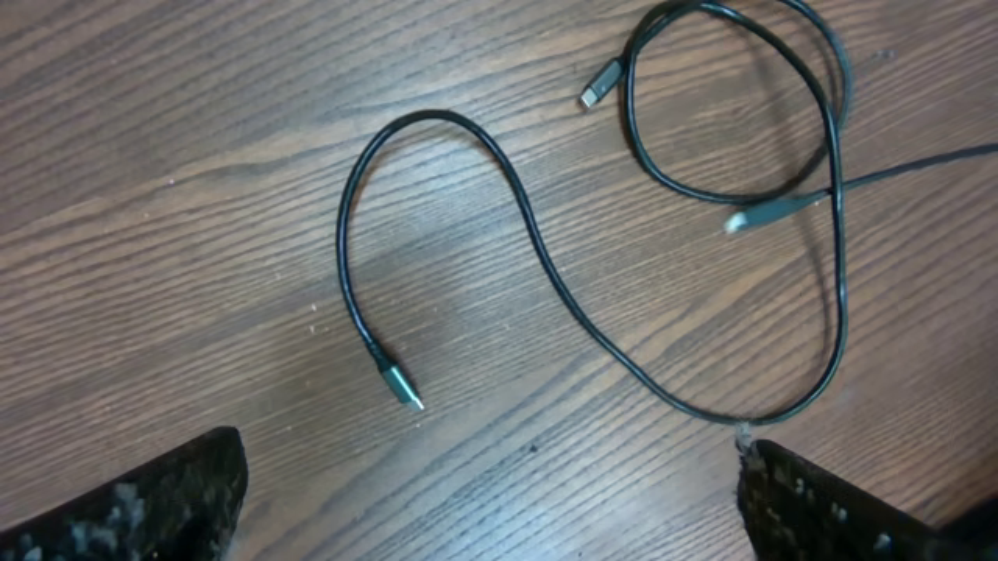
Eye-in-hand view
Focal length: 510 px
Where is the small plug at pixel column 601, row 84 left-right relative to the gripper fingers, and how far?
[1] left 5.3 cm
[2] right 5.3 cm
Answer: [2] right 5.3 cm
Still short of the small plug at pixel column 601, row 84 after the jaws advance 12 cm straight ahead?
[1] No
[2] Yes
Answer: [2] Yes
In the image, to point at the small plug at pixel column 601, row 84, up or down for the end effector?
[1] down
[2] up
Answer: [2] up
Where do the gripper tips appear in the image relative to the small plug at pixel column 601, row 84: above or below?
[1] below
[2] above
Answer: [1] below
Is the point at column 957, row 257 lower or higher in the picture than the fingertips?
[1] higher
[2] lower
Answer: [1] higher
